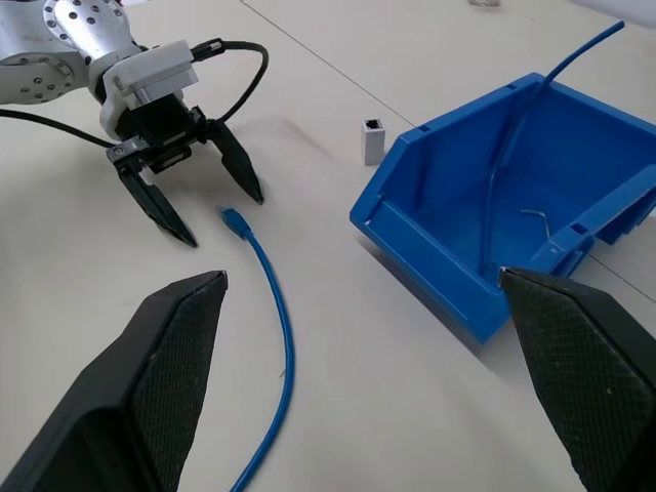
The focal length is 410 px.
The estimated depth of point 618,345 from the camera is 6.4 cm.
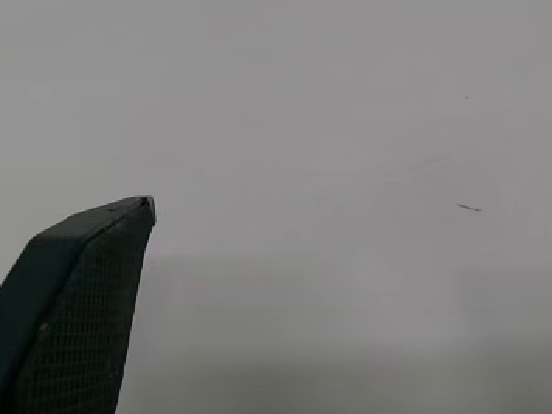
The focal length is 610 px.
The estimated depth of point 36,369 from the camera is 6.3 cm.
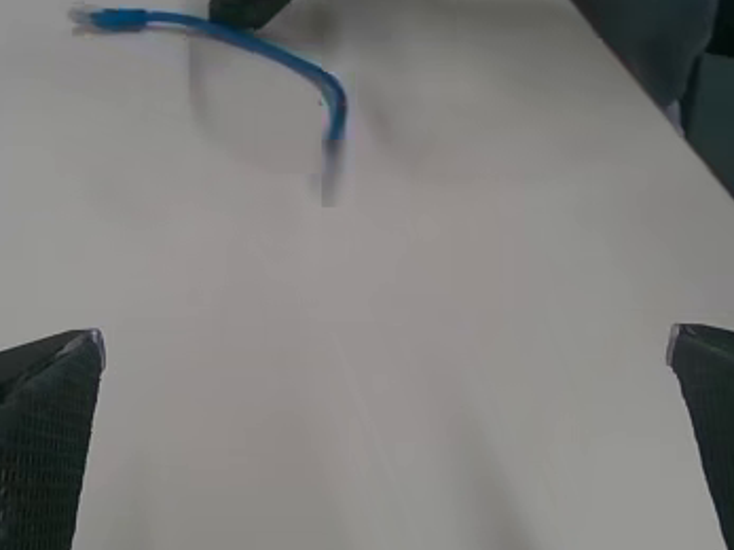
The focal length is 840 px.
The estimated depth of point 398,191 from the camera is 29.2 cm.
